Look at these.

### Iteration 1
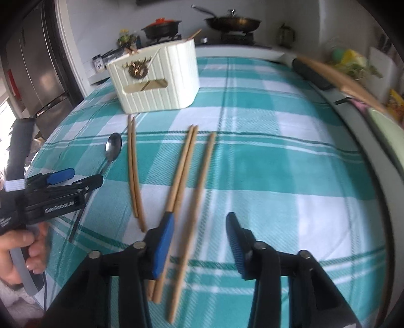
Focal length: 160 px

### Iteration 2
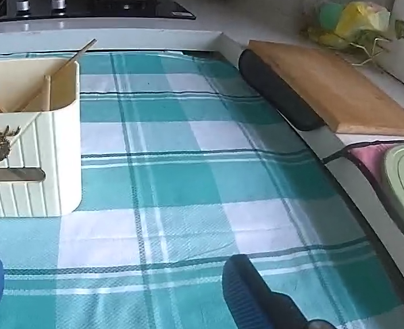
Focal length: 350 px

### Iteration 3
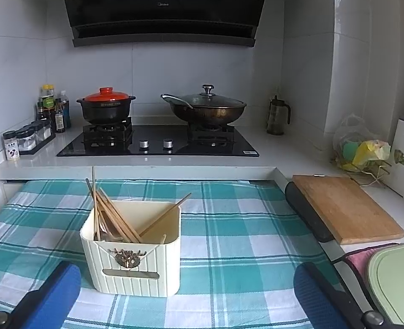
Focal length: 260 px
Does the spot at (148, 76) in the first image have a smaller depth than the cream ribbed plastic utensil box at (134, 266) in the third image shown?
Yes.
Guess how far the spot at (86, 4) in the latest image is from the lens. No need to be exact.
91 cm.
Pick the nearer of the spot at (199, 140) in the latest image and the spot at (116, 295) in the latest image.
The spot at (116, 295) in the latest image.
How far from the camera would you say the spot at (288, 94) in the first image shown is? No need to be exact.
29 cm.
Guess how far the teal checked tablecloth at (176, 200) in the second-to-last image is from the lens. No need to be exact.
39 cm.
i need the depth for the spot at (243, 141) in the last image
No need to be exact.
110 cm.
